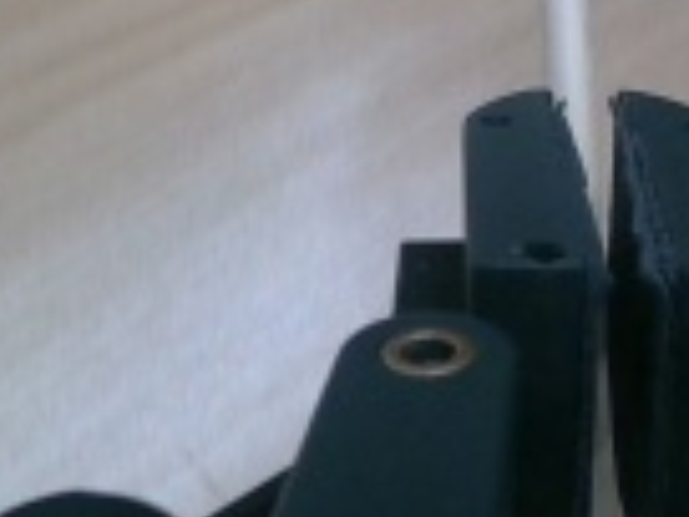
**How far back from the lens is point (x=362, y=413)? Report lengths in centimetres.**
7 centimetres, roughly.

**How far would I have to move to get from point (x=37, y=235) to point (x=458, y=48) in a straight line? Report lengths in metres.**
Somewhere around 0.10 metres.

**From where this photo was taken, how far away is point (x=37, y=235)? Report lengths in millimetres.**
About 226 millimetres from the camera.

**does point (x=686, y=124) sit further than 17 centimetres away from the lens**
no

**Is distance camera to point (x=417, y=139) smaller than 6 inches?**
no

